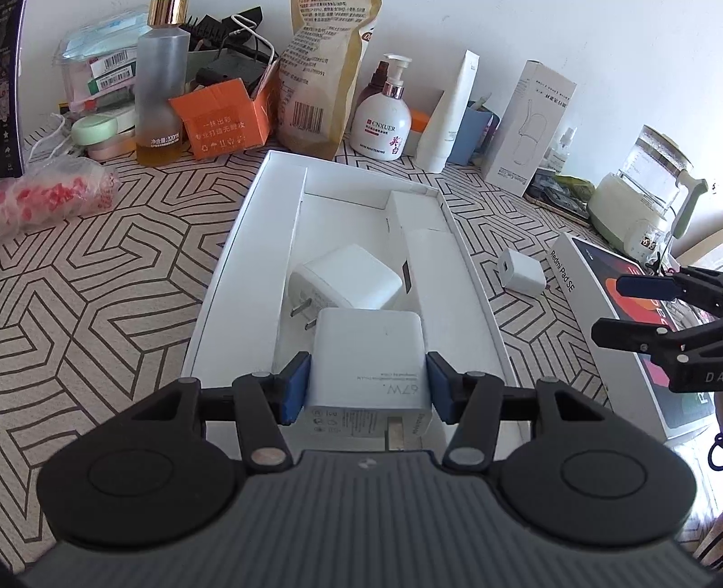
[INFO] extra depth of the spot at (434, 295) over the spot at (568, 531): 0.182m
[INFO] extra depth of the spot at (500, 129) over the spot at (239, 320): 0.302m
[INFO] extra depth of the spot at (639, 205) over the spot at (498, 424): 0.357m
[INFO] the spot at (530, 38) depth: 0.413m
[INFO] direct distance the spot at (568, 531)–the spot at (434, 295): 0.185m
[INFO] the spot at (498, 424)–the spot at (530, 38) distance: 0.615m
